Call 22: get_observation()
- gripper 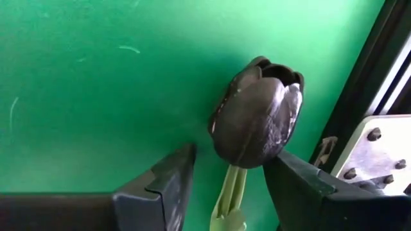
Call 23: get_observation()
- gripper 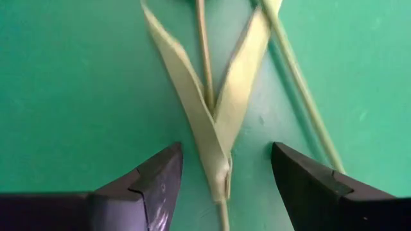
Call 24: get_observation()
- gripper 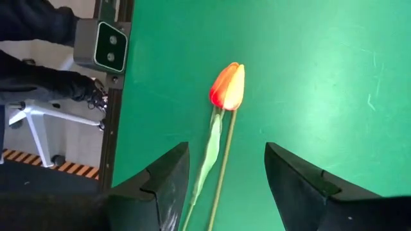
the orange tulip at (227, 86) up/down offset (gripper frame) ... Up by 13 mm.
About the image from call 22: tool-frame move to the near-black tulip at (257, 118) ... Right by 6 mm, up by 31 mm and back by 33 mm.
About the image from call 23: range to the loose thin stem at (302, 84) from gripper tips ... 53 mm.
